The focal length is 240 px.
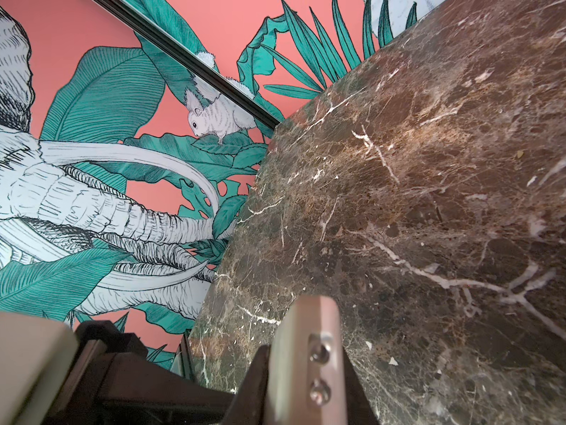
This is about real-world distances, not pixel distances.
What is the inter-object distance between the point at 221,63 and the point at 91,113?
379 millimetres

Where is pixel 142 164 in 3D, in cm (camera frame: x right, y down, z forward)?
(-40.8, -13.0, 72.8)

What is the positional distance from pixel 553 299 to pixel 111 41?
98.7 cm

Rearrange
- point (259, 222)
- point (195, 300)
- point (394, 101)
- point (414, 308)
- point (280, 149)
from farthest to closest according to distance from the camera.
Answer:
point (195, 300), point (280, 149), point (259, 222), point (394, 101), point (414, 308)

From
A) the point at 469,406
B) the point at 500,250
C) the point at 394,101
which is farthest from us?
the point at 394,101

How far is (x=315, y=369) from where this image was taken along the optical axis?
0.060m

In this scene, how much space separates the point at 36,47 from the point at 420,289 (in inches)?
37.48

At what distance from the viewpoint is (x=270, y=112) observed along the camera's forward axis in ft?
2.837

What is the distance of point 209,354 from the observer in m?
0.536

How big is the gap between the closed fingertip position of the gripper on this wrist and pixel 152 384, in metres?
0.080

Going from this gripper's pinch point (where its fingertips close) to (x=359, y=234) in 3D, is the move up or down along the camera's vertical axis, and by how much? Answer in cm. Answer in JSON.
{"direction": "up", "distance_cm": 2.7}

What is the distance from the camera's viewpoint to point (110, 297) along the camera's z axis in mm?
692

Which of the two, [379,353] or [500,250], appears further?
[379,353]

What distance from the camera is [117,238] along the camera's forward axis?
0.699 meters

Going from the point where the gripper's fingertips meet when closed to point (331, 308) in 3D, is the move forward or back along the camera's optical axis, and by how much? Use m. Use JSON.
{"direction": "back", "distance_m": 0.019}

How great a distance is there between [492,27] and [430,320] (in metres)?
0.301

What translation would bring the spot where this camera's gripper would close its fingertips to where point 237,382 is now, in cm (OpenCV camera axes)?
(-8.0, 21.4, 30.3)

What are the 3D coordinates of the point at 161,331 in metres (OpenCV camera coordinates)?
(-0.370, 0.345, 0.747)

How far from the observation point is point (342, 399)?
0.196 feet

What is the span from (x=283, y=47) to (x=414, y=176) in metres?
0.500

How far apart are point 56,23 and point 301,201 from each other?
0.765 m

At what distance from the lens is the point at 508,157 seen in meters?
0.186

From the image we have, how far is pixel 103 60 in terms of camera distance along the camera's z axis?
69.6cm

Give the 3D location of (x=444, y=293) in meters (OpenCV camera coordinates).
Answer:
(0.133, 0.062, 0.186)

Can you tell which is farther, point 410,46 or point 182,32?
point 182,32

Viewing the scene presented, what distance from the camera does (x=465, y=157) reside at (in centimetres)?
21.8
